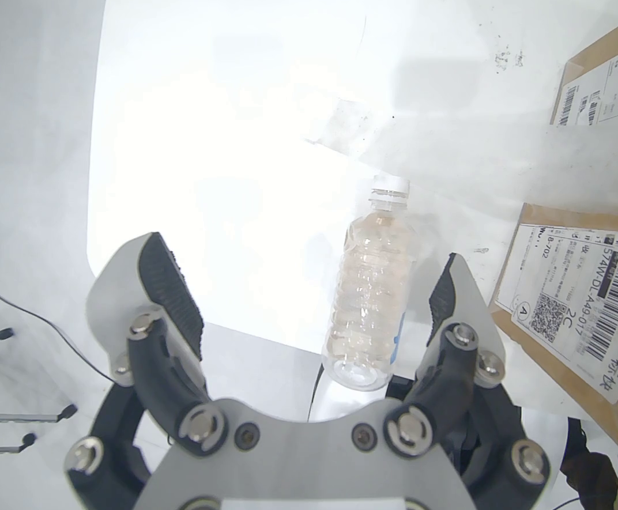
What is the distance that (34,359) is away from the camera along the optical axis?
1231 millimetres

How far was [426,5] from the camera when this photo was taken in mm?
215

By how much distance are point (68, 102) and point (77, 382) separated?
1.189m

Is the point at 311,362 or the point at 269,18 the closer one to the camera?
the point at 269,18

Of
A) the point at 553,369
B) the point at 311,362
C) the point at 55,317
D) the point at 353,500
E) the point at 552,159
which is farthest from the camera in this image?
the point at 55,317

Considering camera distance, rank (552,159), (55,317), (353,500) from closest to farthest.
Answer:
(353,500), (552,159), (55,317)

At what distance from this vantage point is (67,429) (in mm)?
1284

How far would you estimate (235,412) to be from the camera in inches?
2.49

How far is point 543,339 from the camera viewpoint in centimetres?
18.3

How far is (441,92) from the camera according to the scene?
23.0 centimetres

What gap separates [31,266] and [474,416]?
64.42 inches

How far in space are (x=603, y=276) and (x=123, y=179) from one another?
1.376 ft

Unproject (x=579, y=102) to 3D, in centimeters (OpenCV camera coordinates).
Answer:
(20.4, -11.4, 18.7)

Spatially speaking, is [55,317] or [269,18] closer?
[269,18]

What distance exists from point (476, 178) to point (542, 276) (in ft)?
0.322

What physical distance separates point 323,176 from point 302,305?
0.135m

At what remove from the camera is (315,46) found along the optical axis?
23.8cm

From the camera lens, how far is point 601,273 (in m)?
0.147

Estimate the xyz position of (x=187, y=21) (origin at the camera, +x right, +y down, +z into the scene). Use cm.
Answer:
(-12.1, -23.2, 25.1)

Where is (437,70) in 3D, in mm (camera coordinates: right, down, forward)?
(112, -161, 226)

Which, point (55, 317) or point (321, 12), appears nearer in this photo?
point (321, 12)

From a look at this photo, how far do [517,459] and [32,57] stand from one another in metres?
1.650

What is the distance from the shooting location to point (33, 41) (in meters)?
0.920
